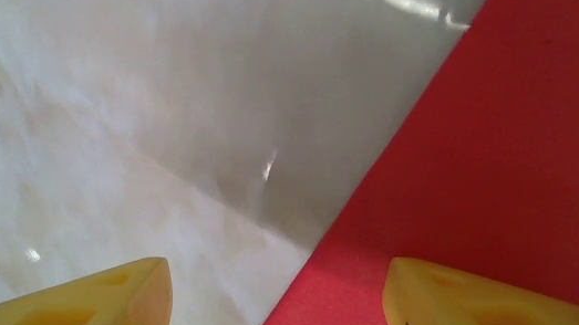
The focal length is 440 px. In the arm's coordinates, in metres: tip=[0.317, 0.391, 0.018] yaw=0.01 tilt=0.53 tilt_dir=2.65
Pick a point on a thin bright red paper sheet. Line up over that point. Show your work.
Thin bright red paper sheet: at (523, 122)
Where the gripper would land: (300, 257)
Offset right in the image ~ 0.042 m
Offset up in the image ~ 0.037 m
Image right, in the arm's axes = (cos(yaw), sin(yaw)) = (cos(0.01), sin(0.01)) = (1.000, 0.010)
Image up, in the arm's axes = (-sin(yaw), cos(yaw)) = (-0.010, 1.000)
Move = offset right * image right + offset up * image up = 0.042 * (1.000, 0.010) + 0.037 * (-0.010, 1.000) = (0.042, 0.037) m
Target = tip + move = (0.317, 0.391) + (0.042, 0.037) = (0.359, 0.428) m
Length of the move = sqrt(0.042**2 + 0.037**2) = 0.056 m
Lined up to begin with (within 0.02 m)? 0.056 >= 0.02, so no
